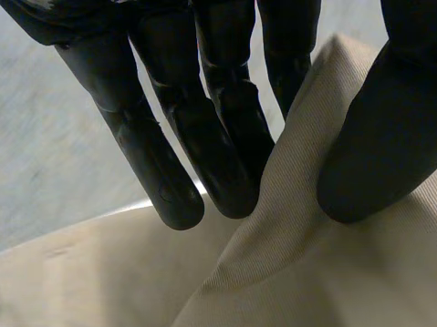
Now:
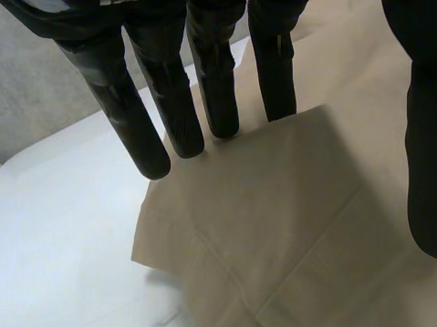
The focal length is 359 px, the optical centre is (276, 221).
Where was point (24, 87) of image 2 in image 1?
out of view
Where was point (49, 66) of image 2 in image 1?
out of view
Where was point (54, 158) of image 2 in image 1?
out of view
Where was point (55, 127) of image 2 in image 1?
out of view
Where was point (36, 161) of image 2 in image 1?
out of view
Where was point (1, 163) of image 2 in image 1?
out of view
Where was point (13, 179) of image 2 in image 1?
out of view
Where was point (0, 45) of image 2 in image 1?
out of view
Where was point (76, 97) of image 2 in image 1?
out of view
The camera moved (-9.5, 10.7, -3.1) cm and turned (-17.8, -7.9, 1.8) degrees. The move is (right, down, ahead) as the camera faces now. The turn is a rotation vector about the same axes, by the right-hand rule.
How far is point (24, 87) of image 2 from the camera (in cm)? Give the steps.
Match in image 1: out of view, so can't triangulate
Depth by eye ≈ 59.3 cm
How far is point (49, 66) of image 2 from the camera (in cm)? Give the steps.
Match in image 1: out of view, so can't triangulate
Depth by eye ≈ 58.9 cm
